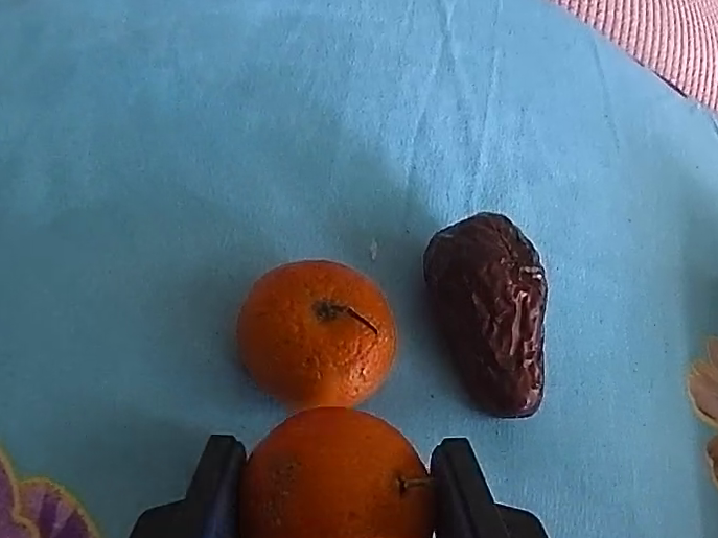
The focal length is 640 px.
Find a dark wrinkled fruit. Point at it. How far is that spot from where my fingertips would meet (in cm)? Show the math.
Where the fingertips would meet: at (329, 452), depth ≈ 13.1 cm
Dark wrinkled fruit: at (485, 277), depth ≈ 16.1 cm
Forward = object depth − fingertip depth = 16.1 − 13.1 = 3.0 cm
Right of the fingertips ≈ 4.0 cm
Down from the fingertips ≈ -3.7 cm
Total distance = √(forward² + right² + down²) = √(3.0² + 4.0² + (-3.7)²) = 6.2 cm
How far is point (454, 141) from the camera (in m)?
0.218
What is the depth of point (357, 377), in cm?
14.1
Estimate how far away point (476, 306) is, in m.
0.162
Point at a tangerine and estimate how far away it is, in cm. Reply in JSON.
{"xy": [333, 494], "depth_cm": 10.5}
